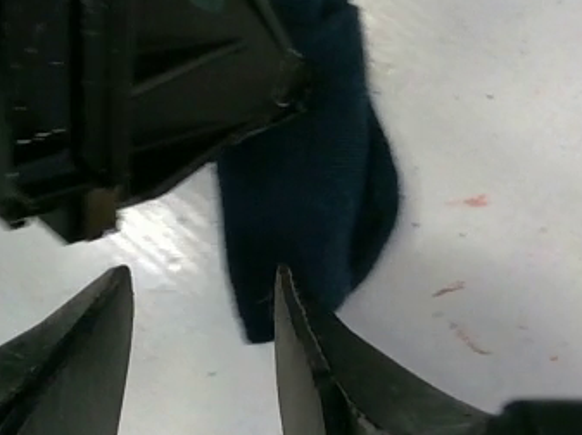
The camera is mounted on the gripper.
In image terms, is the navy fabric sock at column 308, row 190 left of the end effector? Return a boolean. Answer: false
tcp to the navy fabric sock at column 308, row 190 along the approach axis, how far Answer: 4.5 centimetres or so.
